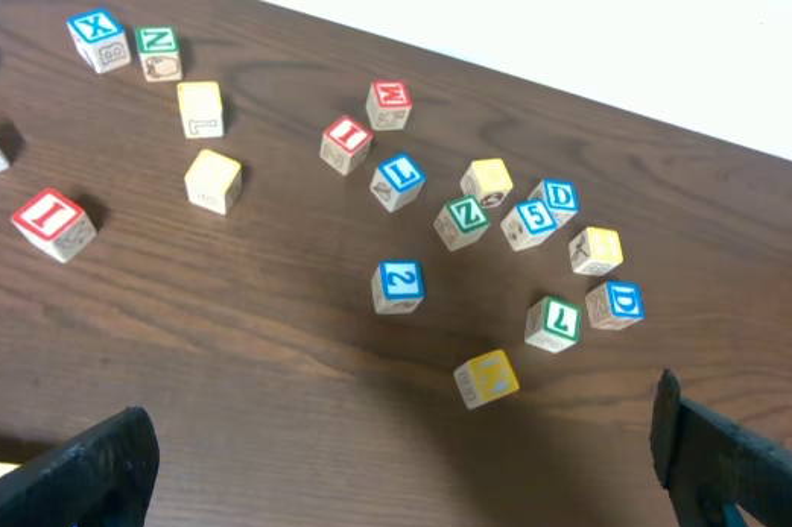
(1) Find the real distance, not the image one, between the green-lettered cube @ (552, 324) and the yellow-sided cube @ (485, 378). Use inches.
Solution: 3
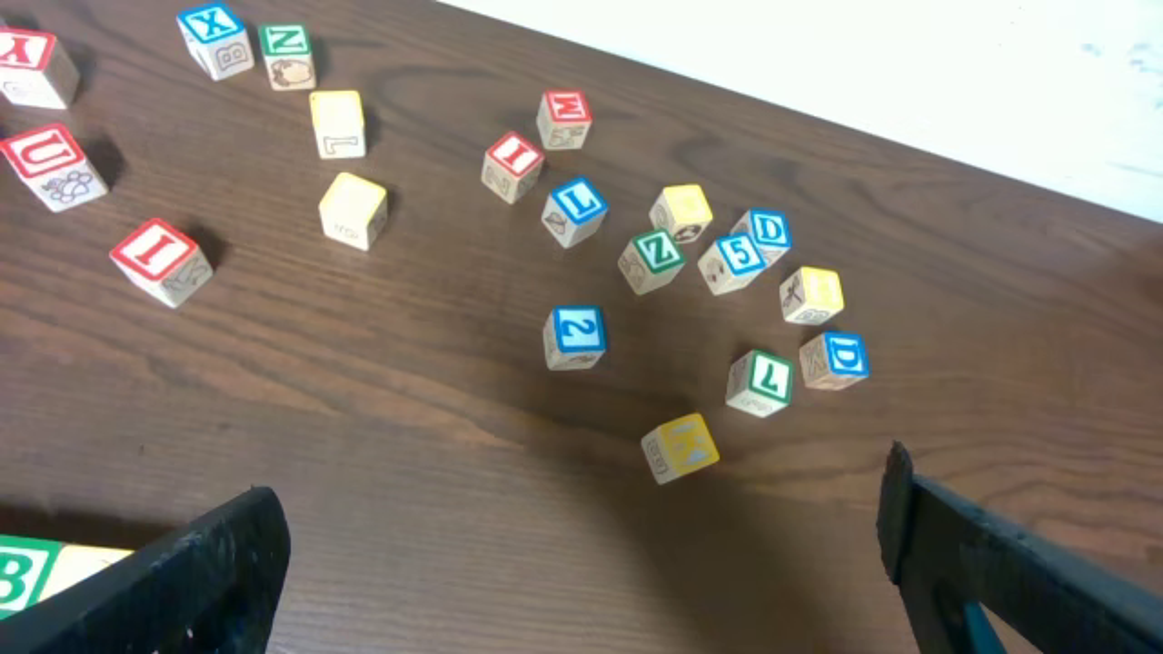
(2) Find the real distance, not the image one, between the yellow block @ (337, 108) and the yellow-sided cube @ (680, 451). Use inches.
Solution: 12
